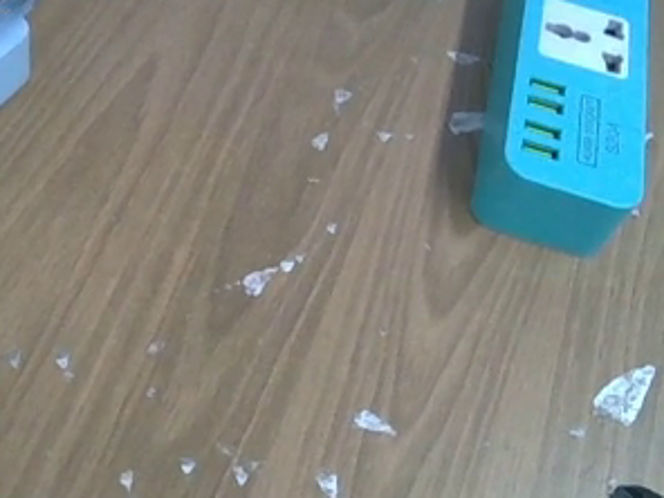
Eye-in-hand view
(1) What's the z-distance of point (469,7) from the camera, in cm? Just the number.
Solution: 39.3
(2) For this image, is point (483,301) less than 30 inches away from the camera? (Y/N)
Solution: Y
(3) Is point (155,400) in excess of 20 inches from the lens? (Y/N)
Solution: N
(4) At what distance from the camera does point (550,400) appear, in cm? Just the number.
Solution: 29.7
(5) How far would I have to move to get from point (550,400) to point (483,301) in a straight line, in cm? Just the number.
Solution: 3.9
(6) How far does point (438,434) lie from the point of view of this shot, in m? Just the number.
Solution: 0.281
